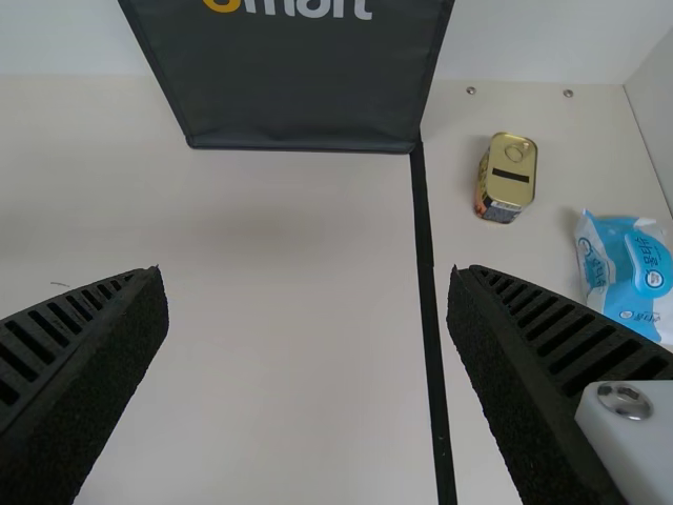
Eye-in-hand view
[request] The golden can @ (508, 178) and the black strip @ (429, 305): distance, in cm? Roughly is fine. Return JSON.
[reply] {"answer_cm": 17}
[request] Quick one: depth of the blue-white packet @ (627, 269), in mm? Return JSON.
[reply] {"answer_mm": 414}
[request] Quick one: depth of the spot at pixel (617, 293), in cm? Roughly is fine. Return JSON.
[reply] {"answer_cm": 41}
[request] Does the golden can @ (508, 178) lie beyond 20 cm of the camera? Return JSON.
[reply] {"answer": true}
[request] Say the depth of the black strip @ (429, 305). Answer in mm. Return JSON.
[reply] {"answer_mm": 454}
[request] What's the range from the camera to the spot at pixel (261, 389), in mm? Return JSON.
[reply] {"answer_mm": 414}
